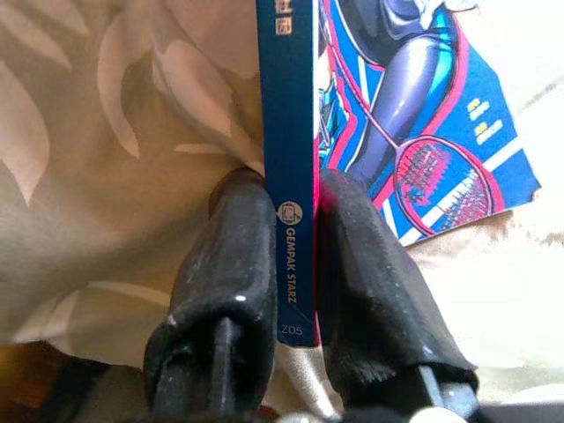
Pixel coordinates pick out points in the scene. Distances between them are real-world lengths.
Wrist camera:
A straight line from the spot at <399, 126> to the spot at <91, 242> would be 11 centimeters long.
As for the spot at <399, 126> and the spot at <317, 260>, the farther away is the spot at <399, 126>.
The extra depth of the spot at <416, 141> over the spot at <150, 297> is 3 centimeters.
